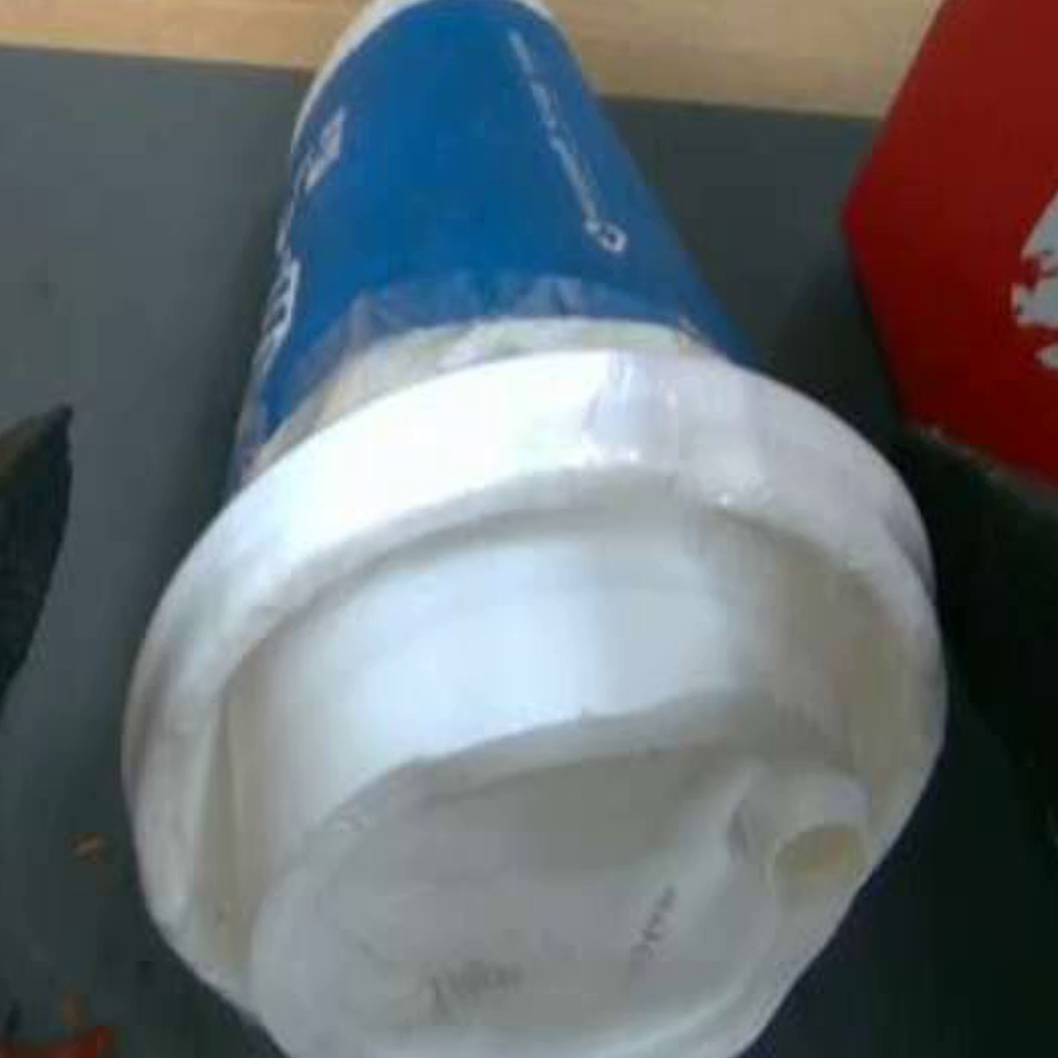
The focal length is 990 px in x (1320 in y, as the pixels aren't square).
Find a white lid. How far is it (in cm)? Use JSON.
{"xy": [532, 721], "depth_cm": 8.1}
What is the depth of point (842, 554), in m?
0.087
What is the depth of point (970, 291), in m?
0.168
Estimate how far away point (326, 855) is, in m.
0.088
